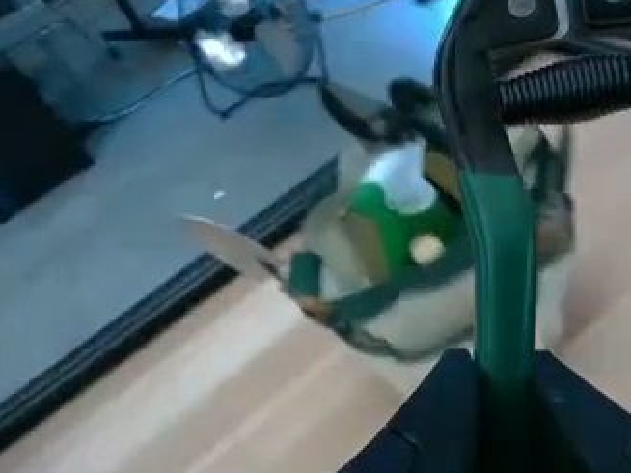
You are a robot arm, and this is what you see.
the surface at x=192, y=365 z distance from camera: 54.6 centimeters
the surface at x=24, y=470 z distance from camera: 53.8 centimeters
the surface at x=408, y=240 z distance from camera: 36.9 centimeters
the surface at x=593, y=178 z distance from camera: 51.2 centimeters
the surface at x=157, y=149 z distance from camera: 279.7 centimeters
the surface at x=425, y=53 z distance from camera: 257.0 centimeters
